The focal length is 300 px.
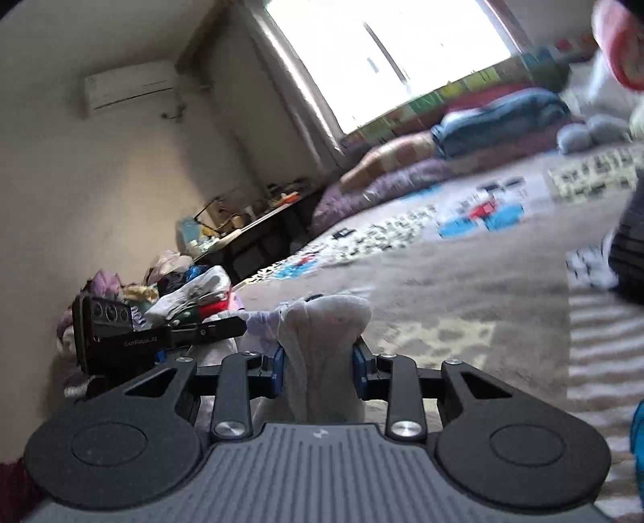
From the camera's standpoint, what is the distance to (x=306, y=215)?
7.089ft

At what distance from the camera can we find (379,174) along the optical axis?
132.5cm

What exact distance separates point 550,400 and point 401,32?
184.1 centimetres

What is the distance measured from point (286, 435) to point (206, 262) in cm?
168.2

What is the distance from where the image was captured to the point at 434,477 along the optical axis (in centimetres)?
4.2

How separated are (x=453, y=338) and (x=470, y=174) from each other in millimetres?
868

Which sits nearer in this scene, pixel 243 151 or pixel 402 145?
pixel 402 145

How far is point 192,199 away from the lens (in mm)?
1988

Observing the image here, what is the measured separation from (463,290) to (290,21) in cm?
211.1

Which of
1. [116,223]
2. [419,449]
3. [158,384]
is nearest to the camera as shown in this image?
[419,449]

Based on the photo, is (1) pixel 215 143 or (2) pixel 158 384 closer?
(2) pixel 158 384

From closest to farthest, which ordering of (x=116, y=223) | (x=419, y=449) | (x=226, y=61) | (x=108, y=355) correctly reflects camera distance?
(x=419, y=449) < (x=108, y=355) < (x=116, y=223) < (x=226, y=61)

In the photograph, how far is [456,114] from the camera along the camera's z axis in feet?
3.443

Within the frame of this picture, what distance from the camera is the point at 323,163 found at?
178.9cm

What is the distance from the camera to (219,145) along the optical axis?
218.9 centimetres

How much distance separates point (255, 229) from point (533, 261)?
2.245m

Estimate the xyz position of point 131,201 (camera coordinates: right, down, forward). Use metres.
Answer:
(-1.276, -0.472, 1.688)

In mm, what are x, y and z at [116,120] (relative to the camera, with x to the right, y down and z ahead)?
(-1507, -1119, 1620)

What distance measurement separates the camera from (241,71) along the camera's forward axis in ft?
5.998

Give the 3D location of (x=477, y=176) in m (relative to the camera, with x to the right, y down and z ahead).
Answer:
(0.520, -0.312, 0.856)

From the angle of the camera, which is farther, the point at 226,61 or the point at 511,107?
the point at 226,61

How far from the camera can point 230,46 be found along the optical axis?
175.5 cm

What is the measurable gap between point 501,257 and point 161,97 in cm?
258.5
